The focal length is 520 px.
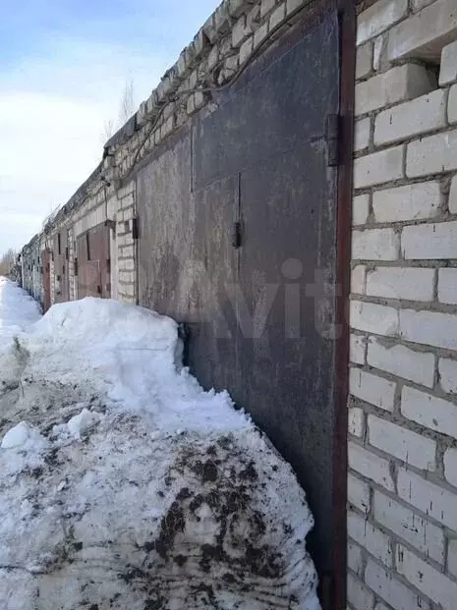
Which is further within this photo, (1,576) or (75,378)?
(75,378)

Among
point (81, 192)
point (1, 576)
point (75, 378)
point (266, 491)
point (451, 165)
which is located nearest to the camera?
point (451, 165)

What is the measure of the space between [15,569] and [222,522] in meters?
0.83

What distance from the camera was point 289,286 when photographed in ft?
8.32

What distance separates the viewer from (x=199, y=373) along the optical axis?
375cm

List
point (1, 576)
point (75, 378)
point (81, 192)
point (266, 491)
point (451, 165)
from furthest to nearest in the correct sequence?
point (81, 192)
point (75, 378)
point (266, 491)
point (1, 576)
point (451, 165)

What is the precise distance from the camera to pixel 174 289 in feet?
14.0

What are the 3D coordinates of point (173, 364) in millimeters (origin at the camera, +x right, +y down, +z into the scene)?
(-400, 435, 3771)

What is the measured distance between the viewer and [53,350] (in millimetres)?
3855

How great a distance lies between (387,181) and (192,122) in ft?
7.40

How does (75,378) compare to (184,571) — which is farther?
(75,378)

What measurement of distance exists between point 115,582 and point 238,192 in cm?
208

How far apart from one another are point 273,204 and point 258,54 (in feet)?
2.80

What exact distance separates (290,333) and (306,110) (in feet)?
3.42

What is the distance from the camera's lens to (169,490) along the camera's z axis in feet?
7.57

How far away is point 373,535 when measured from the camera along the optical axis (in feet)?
6.52

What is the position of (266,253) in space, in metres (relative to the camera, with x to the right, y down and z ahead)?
(0.20, -0.27, 2.75)

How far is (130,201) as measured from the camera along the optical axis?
220 inches

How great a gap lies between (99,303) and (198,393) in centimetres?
130

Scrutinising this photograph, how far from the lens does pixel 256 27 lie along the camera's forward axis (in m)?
2.81

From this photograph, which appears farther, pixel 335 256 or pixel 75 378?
pixel 75 378

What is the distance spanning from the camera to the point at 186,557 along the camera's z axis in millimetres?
2143

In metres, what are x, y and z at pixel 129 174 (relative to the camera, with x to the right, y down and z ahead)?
(-1.07, -1.41, 5.61)
